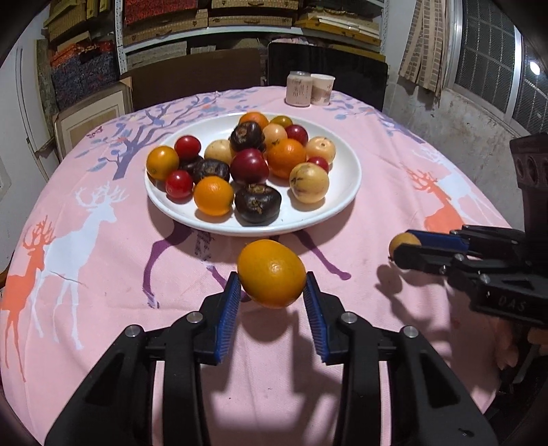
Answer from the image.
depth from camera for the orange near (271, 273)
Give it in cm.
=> 10.2 centimeters
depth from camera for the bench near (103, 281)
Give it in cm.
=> 14.6 centimeters
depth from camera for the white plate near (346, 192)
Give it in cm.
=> 20.1 centimeters
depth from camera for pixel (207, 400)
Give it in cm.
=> 9.8 centimeters
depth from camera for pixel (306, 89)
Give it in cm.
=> 43.6 centimeters
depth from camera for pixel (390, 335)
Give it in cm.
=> 6.8 centimeters
